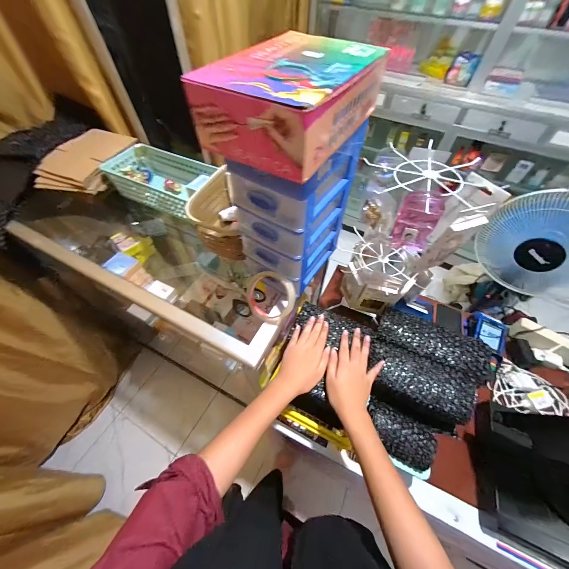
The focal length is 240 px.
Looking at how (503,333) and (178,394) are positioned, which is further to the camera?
(178,394)

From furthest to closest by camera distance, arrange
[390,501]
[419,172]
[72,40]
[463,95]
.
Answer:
1. [463,95]
2. [72,40]
3. [419,172]
4. [390,501]

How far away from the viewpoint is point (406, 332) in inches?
21.10

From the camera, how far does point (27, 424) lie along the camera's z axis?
3.490 ft

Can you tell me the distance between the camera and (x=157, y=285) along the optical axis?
2.305 ft

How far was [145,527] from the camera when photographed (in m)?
0.252

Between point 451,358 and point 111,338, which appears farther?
point 111,338

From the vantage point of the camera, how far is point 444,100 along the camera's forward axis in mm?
1190

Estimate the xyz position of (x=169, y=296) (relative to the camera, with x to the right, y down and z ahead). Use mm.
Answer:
(-325, 33, 692)

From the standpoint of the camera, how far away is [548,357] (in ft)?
2.088

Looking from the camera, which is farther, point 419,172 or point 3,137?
point 3,137

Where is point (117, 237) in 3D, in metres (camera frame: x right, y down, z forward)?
(-0.513, -0.144, 0.752)

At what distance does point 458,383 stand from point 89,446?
1599 mm

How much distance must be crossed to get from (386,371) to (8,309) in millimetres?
1130

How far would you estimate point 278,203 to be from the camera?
330 mm

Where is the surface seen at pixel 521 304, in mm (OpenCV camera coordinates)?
(1449, 123, 1494)

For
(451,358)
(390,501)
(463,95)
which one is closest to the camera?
(390,501)

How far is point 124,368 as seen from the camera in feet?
4.346

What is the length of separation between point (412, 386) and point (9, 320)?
47.51 inches

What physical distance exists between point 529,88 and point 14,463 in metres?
2.920

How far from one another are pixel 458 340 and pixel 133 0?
5.084 ft

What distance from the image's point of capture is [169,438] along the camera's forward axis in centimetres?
123.6

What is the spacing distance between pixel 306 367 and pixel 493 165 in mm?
1641
